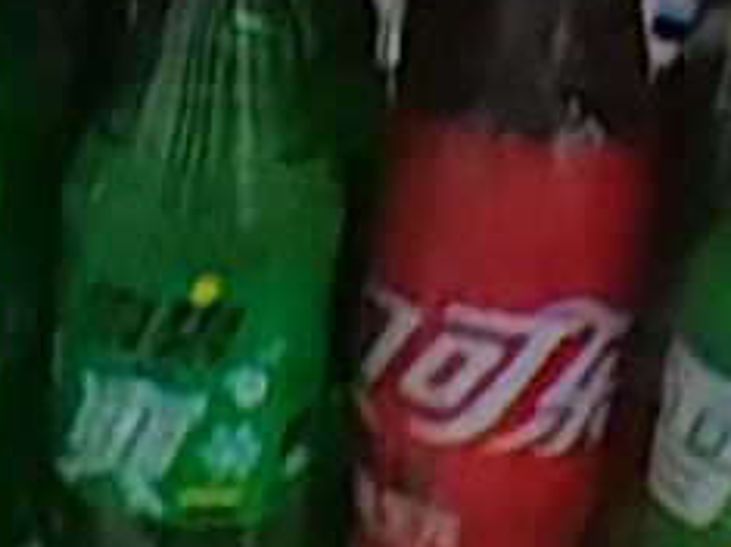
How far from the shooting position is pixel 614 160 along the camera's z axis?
52.9 cm

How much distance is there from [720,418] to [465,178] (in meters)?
0.078

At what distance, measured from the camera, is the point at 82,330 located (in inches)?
20.09

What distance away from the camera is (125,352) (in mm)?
505

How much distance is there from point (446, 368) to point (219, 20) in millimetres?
90

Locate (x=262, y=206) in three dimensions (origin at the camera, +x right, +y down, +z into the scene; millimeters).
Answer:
(-22, -14, 512)

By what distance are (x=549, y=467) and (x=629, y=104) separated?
8.1cm

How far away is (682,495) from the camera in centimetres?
51.0

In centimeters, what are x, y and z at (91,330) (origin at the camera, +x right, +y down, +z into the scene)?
(-5.8, 1.2, 50.8)

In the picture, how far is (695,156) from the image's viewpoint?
538mm

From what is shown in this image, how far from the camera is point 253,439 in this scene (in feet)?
1.681

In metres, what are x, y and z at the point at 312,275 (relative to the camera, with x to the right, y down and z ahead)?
(-0.011, 0.000, 0.519)

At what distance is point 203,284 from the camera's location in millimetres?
496

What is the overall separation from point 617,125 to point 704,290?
5.7cm

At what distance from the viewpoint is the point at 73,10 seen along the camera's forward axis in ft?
1.824

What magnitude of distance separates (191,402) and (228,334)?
18 mm

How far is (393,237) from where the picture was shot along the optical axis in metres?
0.546
